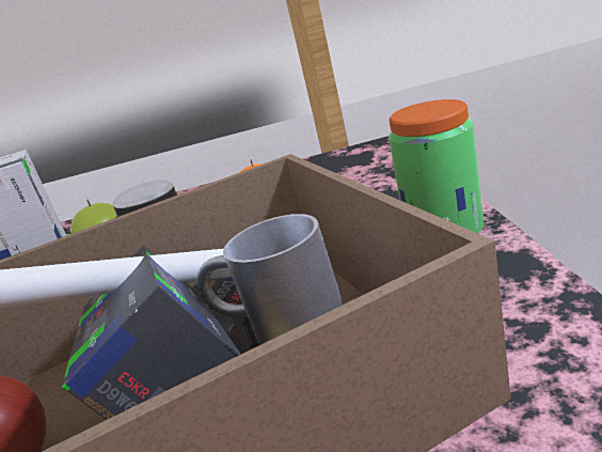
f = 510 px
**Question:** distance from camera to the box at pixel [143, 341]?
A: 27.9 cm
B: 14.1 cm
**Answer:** A

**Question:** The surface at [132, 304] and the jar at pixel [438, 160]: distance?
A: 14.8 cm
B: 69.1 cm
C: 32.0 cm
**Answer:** C

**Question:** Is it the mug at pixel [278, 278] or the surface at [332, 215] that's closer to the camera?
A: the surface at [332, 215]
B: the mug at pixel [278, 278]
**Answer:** B

